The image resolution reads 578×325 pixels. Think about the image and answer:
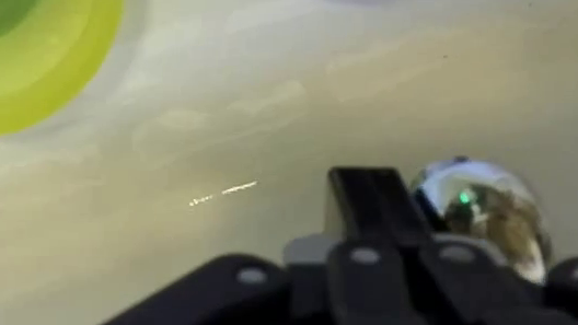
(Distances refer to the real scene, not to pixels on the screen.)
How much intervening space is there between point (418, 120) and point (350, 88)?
52mm

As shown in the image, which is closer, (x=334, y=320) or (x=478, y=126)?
(x=334, y=320)

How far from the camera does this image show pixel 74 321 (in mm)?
525

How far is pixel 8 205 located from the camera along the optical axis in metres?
0.52

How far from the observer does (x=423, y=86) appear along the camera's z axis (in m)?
0.54

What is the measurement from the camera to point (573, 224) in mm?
584

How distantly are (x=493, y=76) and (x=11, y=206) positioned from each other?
12.99 inches

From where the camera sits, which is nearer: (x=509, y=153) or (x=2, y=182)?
(x=2, y=182)

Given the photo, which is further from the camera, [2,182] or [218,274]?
[2,182]

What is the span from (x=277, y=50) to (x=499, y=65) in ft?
0.48

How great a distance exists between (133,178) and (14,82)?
4.71 inches

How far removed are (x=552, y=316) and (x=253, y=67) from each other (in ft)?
1.38

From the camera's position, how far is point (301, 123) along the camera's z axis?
534 millimetres

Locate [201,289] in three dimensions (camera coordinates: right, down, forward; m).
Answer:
(-0.013, 0.019, 0.117)

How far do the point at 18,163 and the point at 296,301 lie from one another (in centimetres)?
42.8

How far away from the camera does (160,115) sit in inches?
20.38

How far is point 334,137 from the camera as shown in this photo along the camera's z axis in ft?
1.77

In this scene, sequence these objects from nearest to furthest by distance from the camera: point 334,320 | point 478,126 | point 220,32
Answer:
point 334,320, point 220,32, point 478,126

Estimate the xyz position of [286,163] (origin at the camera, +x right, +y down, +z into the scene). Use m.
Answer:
(-0.003, 0.001, 0.541)

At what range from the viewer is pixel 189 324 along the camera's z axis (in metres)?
0.11

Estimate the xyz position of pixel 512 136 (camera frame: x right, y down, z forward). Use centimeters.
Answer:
(14.9, -1.8, 55.6)

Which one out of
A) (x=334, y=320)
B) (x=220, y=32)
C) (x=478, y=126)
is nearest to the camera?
(x=334, y=320)

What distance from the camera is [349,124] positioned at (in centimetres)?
53.8
